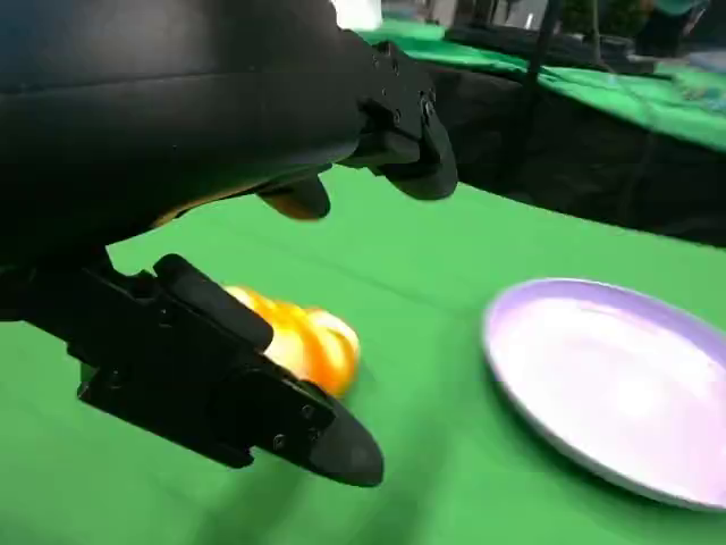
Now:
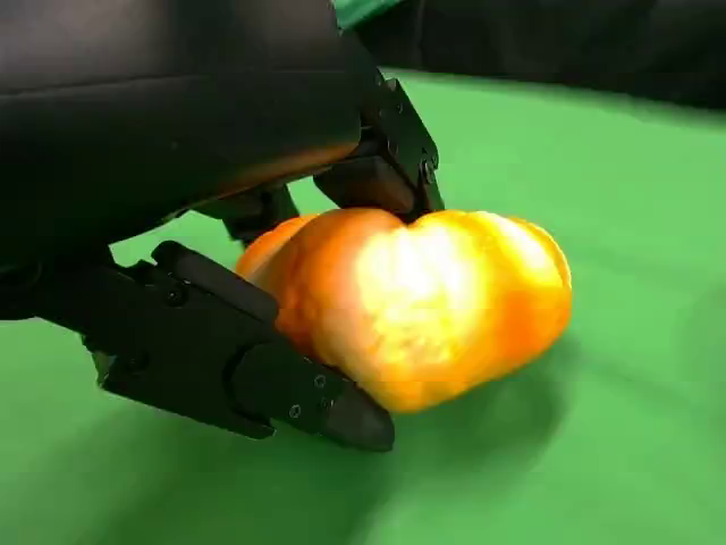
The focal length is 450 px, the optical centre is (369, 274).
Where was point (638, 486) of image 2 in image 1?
[410, 411]
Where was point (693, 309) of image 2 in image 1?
[451, 323]
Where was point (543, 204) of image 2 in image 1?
[379, 254]
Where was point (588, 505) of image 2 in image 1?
[388, 422]
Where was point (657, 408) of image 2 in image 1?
[424, 376]
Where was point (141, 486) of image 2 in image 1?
[163, 442]
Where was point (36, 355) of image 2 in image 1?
[50, 378]
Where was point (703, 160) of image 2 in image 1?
[478, 219]
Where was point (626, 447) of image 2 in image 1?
[408, 396]
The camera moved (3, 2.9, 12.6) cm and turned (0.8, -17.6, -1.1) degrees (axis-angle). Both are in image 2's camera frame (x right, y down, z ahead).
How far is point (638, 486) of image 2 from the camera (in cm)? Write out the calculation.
Same point in image 1: (410, 411)
Lens distortion: small
Without the rotation = (410, 411) rotated by (-0.8, 17.6, 1.1) degrees = (556, 431)
Shift in x = 556 - 638 = -82 px
Pixels from centre = 556 - 369 = 187 px
Depth = (focal length * move right - pixels from centre * move ahead) / shift = (450 * 3 - 187 * 12.6) / (-82) = (1350 - 2356.2) / (-82) = -1006.2 / (-82) = 12.3 cm
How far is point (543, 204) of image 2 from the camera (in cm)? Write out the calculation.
Same point in image 1: (379, 254)
Lens distortion: small
Without the rotation = (379, 254) rotated by (-0.8, 17.6, 1.1) degrees = (523, 261)
Shift in y = 261 - 204 = 57 px
Pixels from centre = 261 - 274 = -13 px
Depth = (focal length * move down - pixels from centre * move ahead) / shift = (450 * 2.9 - (-13) * 12.6) / 57 = (1305 - (-163.8)) / 57 = 1468.8 / 57 = 25.8 cm
